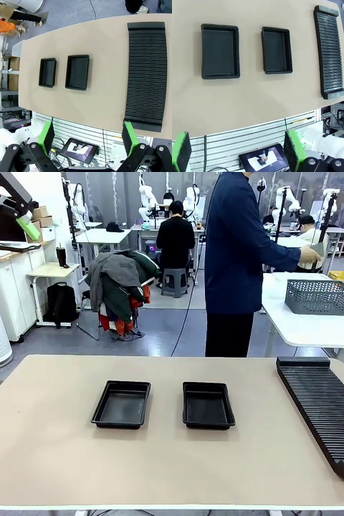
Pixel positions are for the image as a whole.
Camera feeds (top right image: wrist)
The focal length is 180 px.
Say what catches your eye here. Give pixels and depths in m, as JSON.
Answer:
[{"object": "long black ribbed rack", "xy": [330, 50], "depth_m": 0.889}]

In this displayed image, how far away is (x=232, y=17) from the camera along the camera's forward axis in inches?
25.10

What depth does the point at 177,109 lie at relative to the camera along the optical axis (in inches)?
21.81

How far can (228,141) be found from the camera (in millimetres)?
797

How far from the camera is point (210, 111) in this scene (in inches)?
24.05

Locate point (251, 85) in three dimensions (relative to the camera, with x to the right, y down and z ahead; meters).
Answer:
(-0.026, -0.004, 0.687)

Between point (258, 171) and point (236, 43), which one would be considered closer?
point (236, 43)

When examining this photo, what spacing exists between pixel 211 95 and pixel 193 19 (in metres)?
0.279

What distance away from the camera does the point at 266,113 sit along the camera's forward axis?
2.384 ft

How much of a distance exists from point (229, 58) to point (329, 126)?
1939 mm

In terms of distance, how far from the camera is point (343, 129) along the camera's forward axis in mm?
1939

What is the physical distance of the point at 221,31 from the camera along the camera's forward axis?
616mm

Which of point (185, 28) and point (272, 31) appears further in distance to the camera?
point (272, 31)

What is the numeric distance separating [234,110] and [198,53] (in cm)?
24.6

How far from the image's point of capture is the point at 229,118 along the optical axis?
0.649 m

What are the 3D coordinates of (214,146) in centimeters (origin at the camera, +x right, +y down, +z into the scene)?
(-19.3, 28.0, 76.6)

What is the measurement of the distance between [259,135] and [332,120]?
158.0 cm

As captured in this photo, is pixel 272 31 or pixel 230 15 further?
pixel 272 31
